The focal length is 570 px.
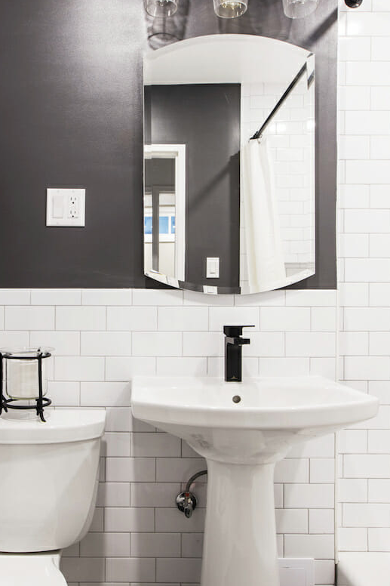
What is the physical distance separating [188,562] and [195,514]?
0.48 feet

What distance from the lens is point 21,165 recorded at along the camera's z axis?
1.72 m

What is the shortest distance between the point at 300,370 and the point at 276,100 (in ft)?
2.72

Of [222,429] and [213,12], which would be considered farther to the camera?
[213,12]

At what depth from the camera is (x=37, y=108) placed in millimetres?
1732

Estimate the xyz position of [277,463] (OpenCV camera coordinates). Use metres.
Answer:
(0.23, 0.49, 1.67)

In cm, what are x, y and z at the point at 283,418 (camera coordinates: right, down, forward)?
(19, 28, 128)

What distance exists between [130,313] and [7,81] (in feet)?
2.65

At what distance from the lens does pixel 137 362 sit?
174 cm

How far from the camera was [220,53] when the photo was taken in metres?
1.76

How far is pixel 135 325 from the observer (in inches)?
68.6

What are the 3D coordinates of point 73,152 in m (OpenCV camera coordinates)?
(-0.38, -0.43, 1.74)

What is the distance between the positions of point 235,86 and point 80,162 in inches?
20.7

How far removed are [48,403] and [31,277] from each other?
1.31 ft

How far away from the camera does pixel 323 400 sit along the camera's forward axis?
158cm

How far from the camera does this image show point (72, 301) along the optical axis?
5.65 ft

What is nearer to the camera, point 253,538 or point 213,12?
point 253,538

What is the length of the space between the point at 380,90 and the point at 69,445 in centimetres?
141

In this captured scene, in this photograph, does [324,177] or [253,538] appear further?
[324,177]

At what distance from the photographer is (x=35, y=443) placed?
1.43 m

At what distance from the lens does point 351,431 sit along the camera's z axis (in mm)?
1813
